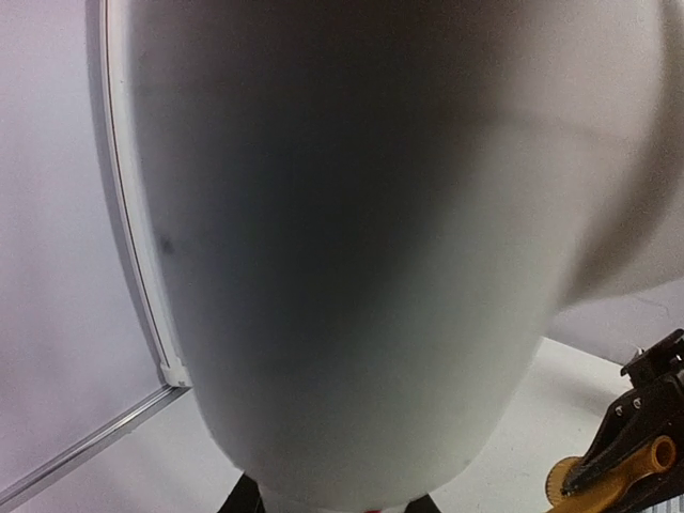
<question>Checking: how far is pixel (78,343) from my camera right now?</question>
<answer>approximately 38.4 cm</answer>
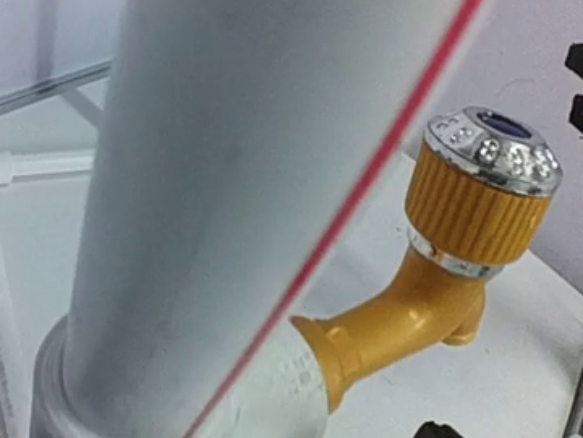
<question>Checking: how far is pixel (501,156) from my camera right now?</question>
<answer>approximately 12.8 cm</answer>
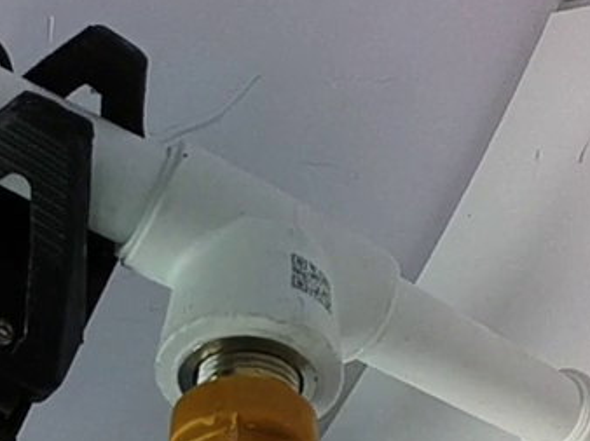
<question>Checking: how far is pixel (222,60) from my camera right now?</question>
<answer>approximately 57.8 cm</answer>
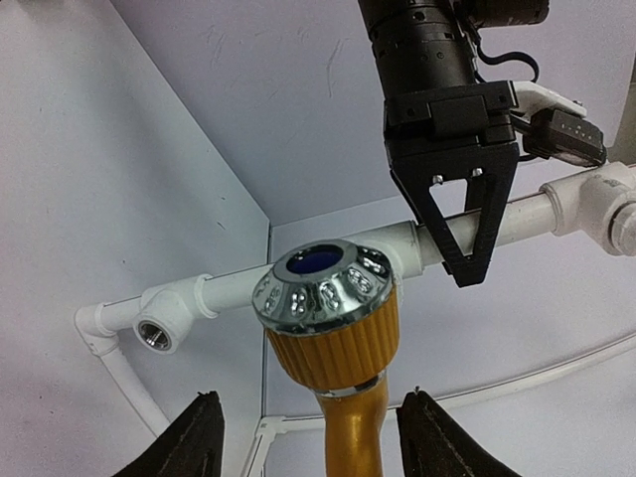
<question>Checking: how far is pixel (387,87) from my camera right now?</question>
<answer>approximately 18.4 cm</answer>
